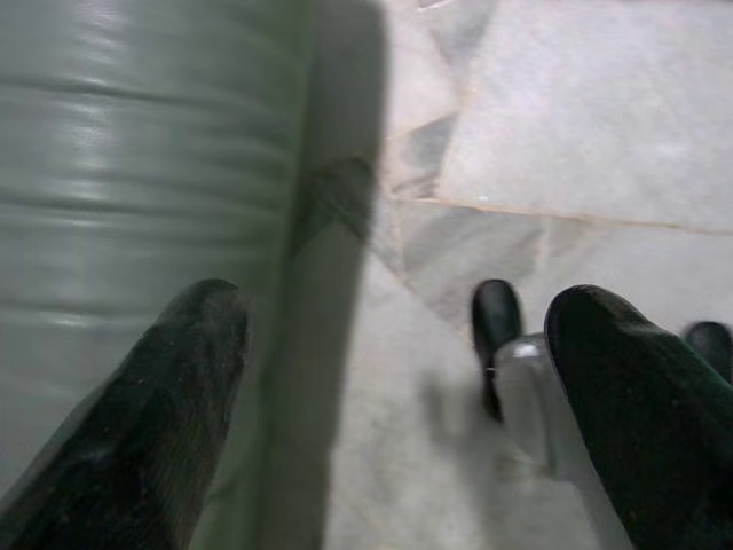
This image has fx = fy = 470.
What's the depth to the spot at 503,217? Around 25.3 inches
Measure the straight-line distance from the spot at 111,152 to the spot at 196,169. Around 1.8 inches
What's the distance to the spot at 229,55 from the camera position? Around 11.2 inches
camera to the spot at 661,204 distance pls Around 24.1 inches
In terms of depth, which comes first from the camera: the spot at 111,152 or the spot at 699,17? The spot at 111,152
